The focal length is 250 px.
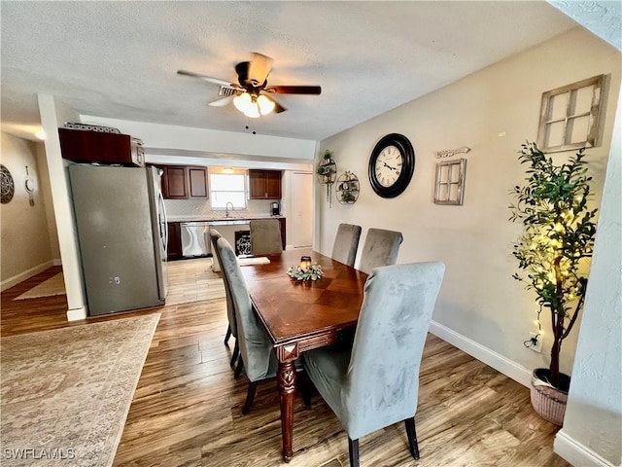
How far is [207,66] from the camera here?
1988 mm

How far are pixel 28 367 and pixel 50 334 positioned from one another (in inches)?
23.6

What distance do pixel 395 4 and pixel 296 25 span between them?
560 mm

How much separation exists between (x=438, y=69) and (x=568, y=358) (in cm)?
229

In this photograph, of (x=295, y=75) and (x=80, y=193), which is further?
(x=80, y=193)

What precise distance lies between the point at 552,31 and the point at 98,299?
187 inches

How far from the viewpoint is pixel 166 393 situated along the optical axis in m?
1.84

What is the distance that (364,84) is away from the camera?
7.55 ft

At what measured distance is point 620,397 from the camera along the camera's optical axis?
1188 millimetres

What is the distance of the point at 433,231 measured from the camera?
2.56 m

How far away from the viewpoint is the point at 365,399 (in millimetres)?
1195

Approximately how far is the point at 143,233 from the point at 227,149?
5.63 ft

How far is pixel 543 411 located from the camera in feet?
5.24

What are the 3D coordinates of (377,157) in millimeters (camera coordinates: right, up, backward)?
(854, 979, -3232)

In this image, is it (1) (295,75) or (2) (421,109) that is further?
(2) (421,109)

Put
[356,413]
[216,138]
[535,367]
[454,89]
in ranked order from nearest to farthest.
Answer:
1. [356,413]
2. [535,367]
3. [454,89]
4. [216,138]

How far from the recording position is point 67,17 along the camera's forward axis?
143cm

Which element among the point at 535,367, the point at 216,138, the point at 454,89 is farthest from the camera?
the point at 216,138

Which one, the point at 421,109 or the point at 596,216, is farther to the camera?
the point at 421,109

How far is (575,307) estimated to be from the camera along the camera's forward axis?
1642mm

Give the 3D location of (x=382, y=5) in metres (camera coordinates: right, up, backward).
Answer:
(0.38, 1.21, -1.34)

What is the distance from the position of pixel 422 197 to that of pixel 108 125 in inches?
157

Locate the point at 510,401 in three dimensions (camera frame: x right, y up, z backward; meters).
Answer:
(1.40, -1.18, -1.77)
